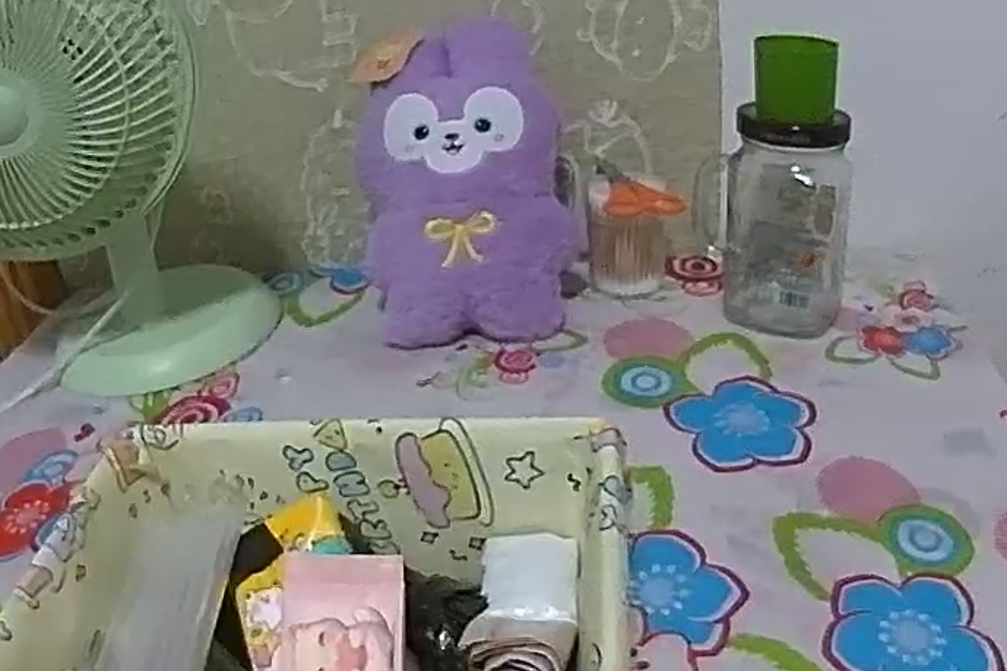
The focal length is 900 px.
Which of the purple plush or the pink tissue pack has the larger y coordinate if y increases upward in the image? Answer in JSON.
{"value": "the purple plush"}
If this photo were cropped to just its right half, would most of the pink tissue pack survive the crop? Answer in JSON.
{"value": "no"}
